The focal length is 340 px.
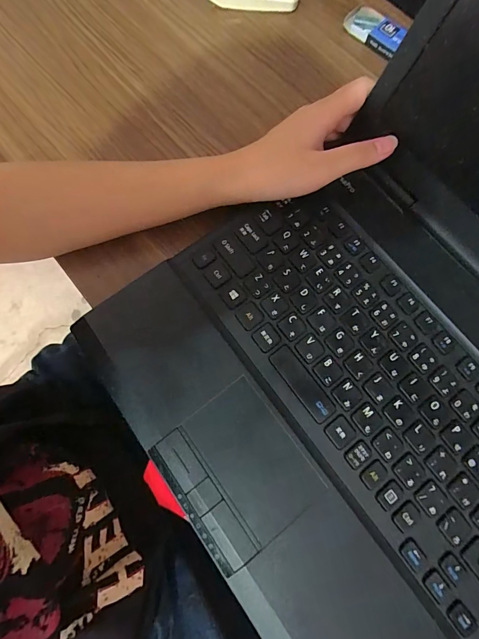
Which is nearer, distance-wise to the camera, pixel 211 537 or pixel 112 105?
pixel 211 537

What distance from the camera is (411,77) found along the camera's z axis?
206 millimetres

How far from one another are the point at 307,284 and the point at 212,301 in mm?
70

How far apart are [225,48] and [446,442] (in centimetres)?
39.9

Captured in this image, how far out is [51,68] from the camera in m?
0.321

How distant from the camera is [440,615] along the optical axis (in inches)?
8.30

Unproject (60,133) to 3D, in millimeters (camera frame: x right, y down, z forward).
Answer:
(-166, -173, 302)

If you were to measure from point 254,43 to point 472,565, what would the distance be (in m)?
0.461

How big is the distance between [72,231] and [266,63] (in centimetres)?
26.2

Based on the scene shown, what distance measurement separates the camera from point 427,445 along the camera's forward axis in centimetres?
22.6

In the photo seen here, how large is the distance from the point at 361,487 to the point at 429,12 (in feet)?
0.930

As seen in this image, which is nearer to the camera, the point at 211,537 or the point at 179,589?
the point at 211,537

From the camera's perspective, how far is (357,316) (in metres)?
0.241

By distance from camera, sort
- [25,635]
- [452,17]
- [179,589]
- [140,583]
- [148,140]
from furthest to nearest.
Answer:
[179,589] > [140,583] > [148,140] > [25,635] > [452,17]

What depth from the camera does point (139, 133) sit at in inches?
12.01

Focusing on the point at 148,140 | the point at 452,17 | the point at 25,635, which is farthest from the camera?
the point at 148,140

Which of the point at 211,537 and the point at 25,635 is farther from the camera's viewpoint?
the point at 25,635

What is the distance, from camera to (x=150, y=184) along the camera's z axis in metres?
0.239

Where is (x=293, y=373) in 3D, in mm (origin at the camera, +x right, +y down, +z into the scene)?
(36, 35, 234)

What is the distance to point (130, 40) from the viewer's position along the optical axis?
0.321m

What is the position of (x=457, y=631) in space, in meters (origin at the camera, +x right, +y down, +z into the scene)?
(0.122, 0.172, 0.209)

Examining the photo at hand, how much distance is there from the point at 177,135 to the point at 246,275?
167mm

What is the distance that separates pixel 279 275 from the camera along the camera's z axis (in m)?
0.248
